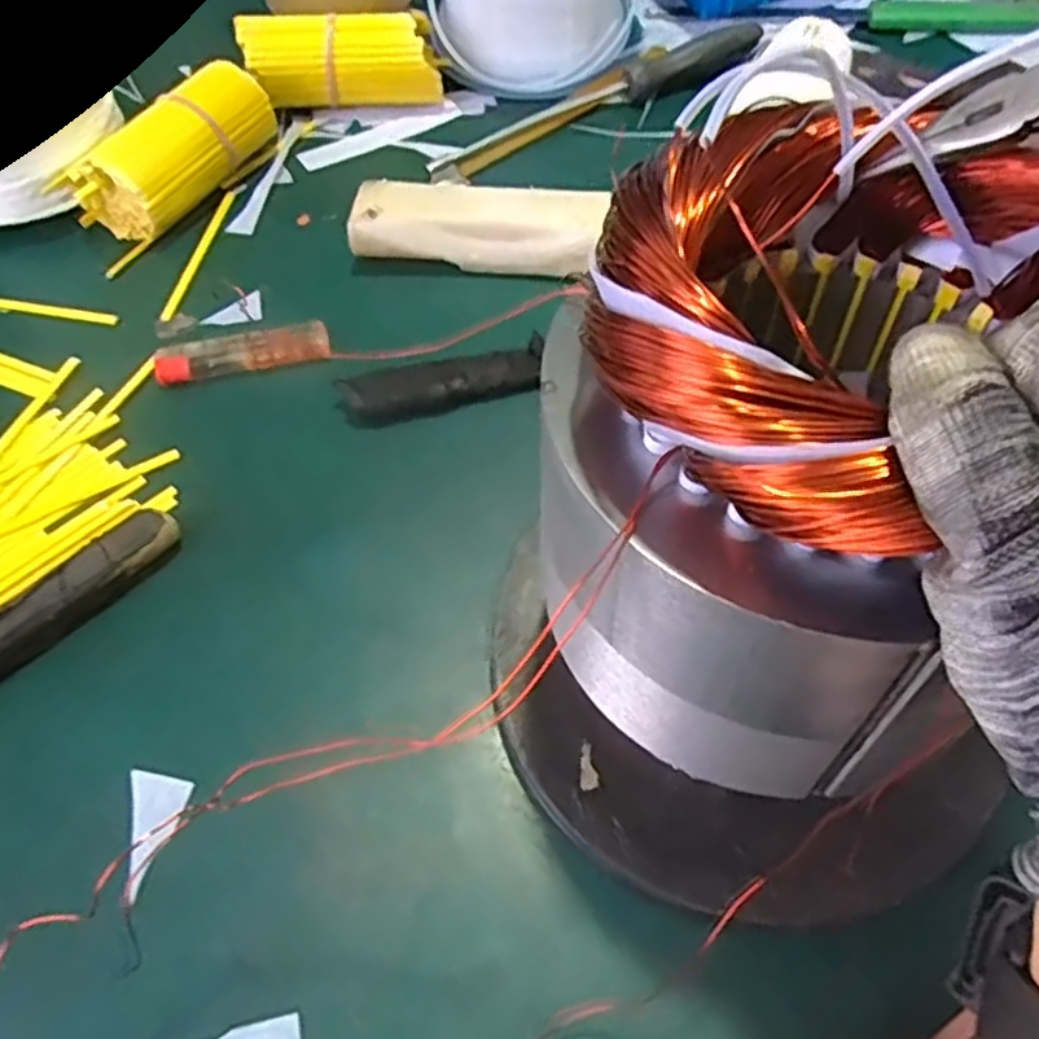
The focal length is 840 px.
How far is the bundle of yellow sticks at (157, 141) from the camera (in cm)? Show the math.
Edges: (89, 220), (259, 82)
Physical span ≈ 12.7 cm
Apparent span = √((259 - 89)² + (220 - 82)²) = 219 px
Distance = focal length · physical span / apparent span = 840 · 12.7 / 219 = 48.7 cm
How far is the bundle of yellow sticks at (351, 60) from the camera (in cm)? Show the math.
Edges: (243, 63), (437, 58)
Physical span ≈ 12.7 cm
Apparent span = √((437 - 243)² + (63 - 58)²) = 194 px
Distance = focal length · physical span / apparent span = 840 · 12.7 / 194 = 55.0 cm
